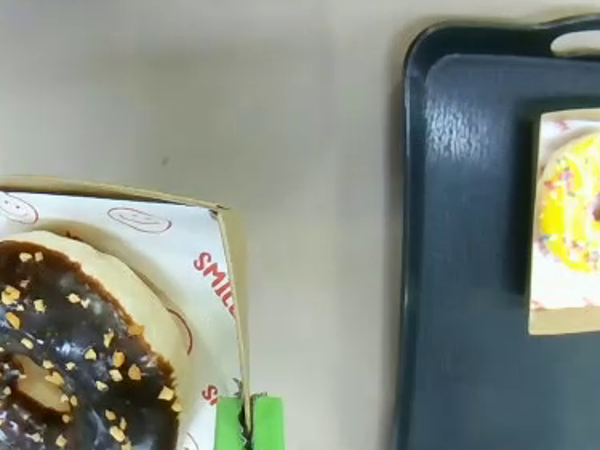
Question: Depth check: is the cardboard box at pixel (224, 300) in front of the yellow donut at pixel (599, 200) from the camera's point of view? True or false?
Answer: True

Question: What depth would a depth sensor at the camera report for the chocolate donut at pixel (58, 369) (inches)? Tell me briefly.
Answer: Roughly 5.4 inches from the viewpoint.

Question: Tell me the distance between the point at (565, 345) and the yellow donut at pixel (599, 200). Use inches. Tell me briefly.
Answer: roughly 5.1 inches

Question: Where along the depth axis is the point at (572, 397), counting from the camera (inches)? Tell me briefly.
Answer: 16.6 inches or so.

